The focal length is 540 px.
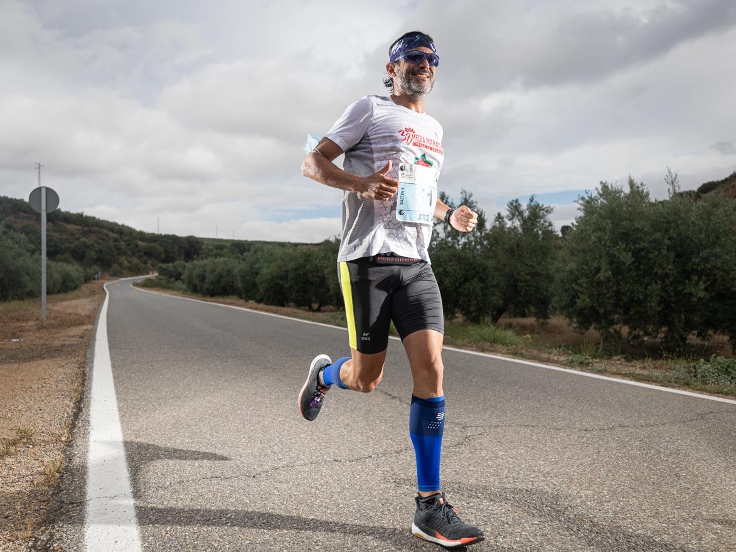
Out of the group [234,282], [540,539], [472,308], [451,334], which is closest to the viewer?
[540,539]

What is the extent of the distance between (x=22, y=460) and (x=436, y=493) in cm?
256

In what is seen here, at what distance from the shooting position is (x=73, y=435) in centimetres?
390

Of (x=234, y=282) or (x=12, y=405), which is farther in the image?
(x=234, y=282)

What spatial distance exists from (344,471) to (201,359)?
15.9 feet

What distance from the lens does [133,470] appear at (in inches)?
125

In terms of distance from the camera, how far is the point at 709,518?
2579mm

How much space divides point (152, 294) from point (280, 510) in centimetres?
4854

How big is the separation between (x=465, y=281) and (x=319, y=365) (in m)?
18.3

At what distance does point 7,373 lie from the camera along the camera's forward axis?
6.51 metres

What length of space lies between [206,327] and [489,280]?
12517 mm

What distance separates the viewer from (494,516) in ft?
8.41

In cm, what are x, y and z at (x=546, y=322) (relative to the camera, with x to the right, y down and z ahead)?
(797, 205, 2423)

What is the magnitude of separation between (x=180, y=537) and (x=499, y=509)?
1.47 meters

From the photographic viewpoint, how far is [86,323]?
14836 millimetres

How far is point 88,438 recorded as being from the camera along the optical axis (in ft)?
12.5

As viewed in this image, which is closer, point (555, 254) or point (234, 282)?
point (555, 254)

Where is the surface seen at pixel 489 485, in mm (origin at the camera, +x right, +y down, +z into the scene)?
(658, 1140, 2956)

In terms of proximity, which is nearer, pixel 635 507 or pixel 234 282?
pixel 635 507

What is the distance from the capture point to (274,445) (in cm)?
365

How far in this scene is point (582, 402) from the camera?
5.12 m

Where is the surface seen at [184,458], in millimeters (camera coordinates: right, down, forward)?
(-1140, 1130, 3382)

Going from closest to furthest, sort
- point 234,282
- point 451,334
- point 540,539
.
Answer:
point 540,539
point 451,334
point 234,282
